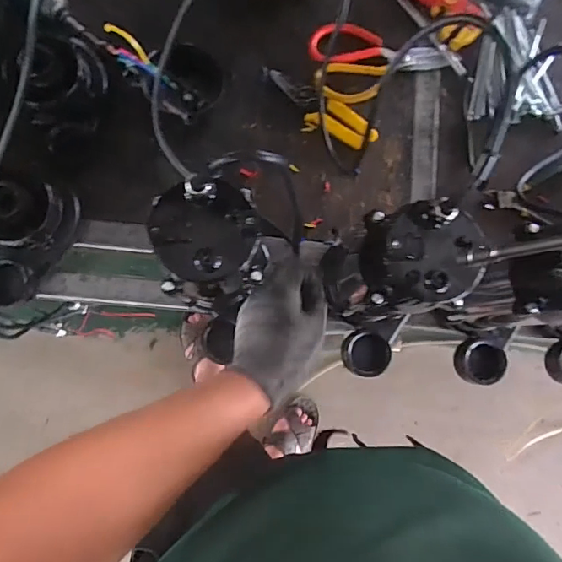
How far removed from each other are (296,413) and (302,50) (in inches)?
37.91

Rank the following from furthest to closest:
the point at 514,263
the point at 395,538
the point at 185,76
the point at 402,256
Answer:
the point at 185,76
the point at 514,263
the point at 402,256
the point at 395,538

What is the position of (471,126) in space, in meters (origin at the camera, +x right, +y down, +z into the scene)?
(0.261, -0.211, 0.652)

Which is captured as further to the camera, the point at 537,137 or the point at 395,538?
the point at 537,137

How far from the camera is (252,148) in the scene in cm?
62.0

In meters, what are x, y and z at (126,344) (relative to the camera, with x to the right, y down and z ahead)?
(-0.432, 0.178, 1.327)

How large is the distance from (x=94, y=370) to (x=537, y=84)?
47.75 inches

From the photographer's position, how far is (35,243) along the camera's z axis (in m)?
0.56

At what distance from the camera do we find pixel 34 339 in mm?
1296

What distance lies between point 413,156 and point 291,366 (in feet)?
1.19

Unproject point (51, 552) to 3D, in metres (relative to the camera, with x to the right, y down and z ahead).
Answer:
(-0.131, 0.155, 0.272)

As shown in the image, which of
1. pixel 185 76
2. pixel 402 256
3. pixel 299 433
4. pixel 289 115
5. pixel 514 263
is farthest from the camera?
pixel 299 433

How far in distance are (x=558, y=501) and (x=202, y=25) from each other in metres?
1.63

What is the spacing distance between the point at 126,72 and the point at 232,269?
0.36 m

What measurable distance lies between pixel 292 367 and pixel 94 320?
0.98 metres

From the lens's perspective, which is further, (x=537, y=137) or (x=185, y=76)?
(x=537, y=137)

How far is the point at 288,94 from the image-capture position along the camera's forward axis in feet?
2.06

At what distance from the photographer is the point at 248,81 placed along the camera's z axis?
633 mm

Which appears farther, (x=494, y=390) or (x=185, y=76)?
(x=494, y=390)

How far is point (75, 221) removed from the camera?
57.3cm

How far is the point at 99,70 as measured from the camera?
1.950ft

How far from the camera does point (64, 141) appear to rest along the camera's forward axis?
1.872 ft

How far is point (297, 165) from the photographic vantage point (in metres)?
0.63
